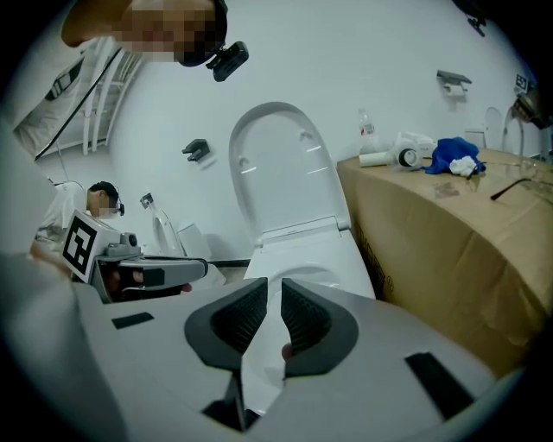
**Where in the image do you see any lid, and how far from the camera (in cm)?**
[281, 164], 47 centimetres

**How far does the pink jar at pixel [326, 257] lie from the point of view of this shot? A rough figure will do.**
Not in view

